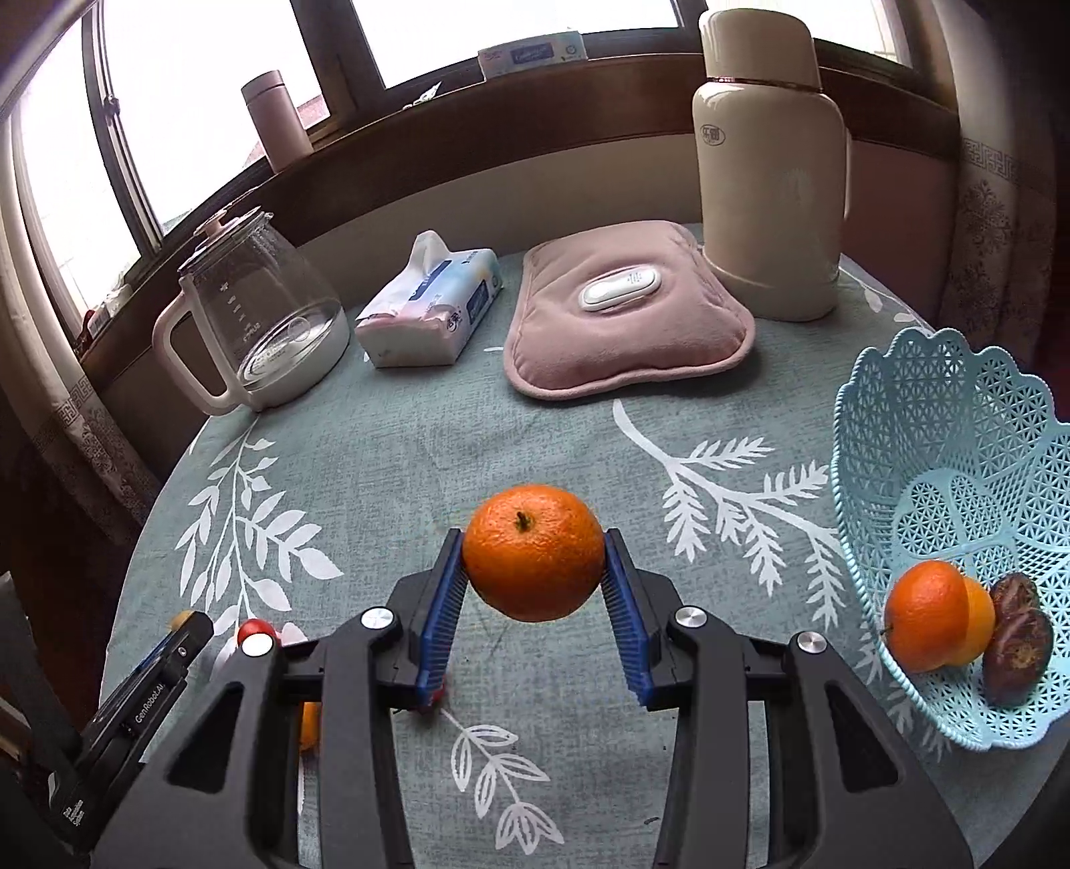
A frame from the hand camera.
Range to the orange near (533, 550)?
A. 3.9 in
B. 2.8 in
A
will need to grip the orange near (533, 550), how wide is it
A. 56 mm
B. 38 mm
B
